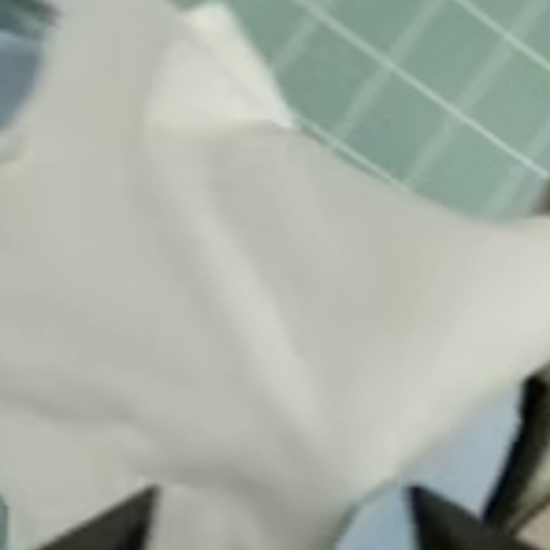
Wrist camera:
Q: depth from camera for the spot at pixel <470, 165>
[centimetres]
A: 51.8
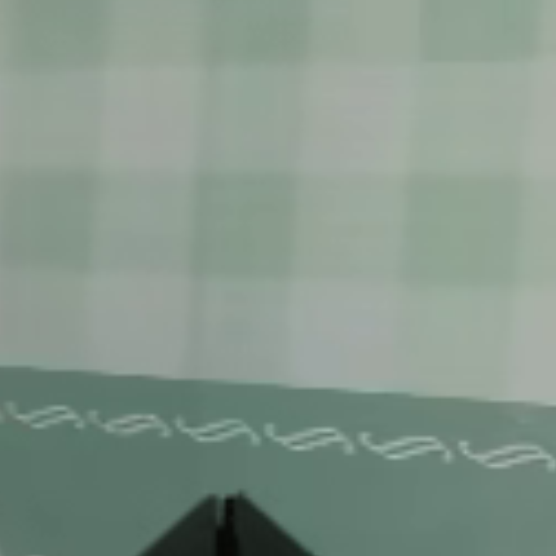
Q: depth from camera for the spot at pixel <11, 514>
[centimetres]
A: 40.8
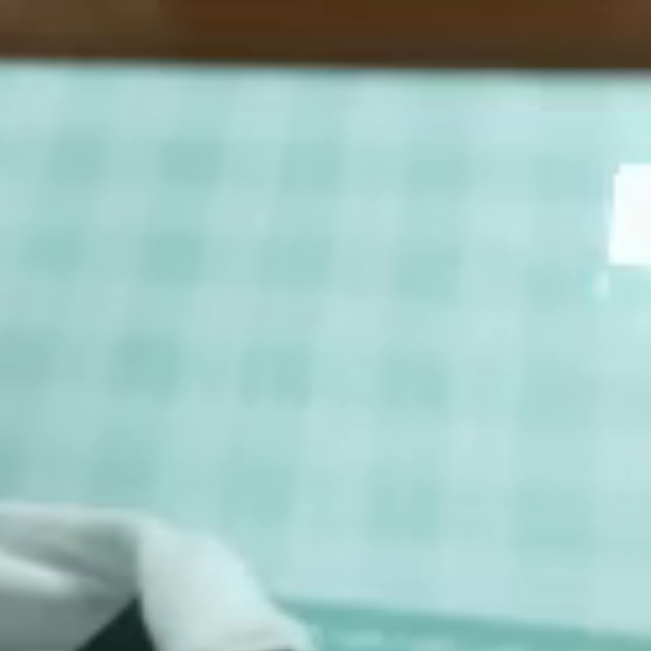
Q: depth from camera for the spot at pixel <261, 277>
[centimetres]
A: 73.1
